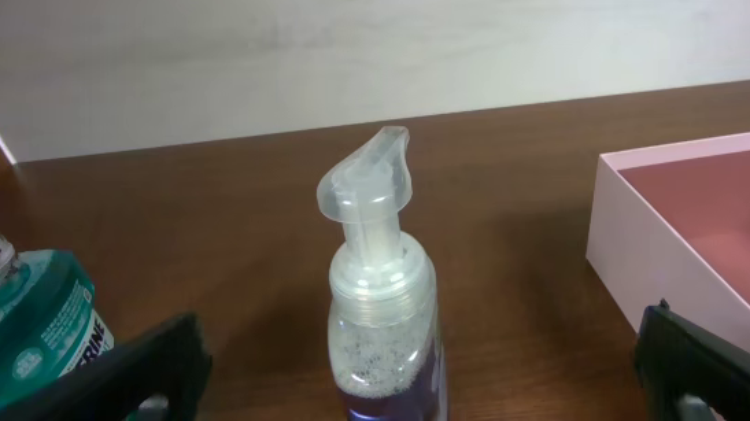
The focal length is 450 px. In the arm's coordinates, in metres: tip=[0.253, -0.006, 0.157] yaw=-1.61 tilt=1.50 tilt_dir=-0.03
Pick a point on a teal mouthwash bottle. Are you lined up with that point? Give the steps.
Teal mouthwash bottle: at (33, 332)
Spot straight below the gripper: below the picture
Gap right in the picture ≈ -0.157 m
Gap up in the picture ≈ 0.053 m
Picture right, in the arm's axes = (cos(yaw), sin(yaw)) = (cos(-1.61), sin(-1.61)) = (-0.039, -0.999)
Picture up, in the arm's axes = (-sin(yaw), cos(yaw)) = (0.999, -0.039)
Move = gap right × picture right + gap up × picture up = -0.157 × (-0.039, -0.999) + 0.053 × (0.999, -0.039) = (0.059, 0.155) m
New position = tip + move = (0.253, -0.006) + (0.059, 0.155) = (0.312, 0.149) m
Distance to move = √(0.059² + 0.155²) = 0.166 m
Lined up (within 0.02 m)? 0.166 ≥ 0.02, so no
